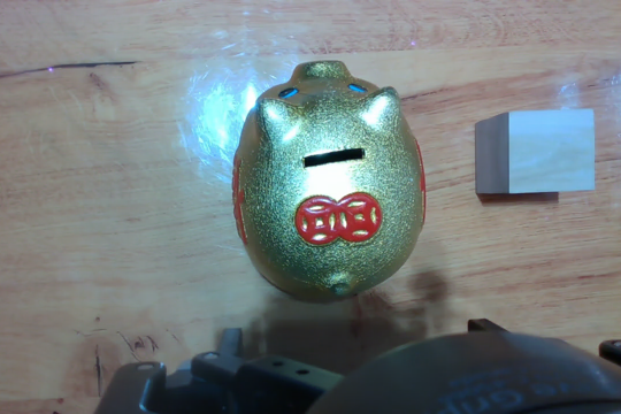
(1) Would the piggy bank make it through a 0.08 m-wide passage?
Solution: No
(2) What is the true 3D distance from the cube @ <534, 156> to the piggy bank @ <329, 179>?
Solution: Around 0.163 m.
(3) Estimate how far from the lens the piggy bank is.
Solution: The camera is 0.305 m from the piggy bank.
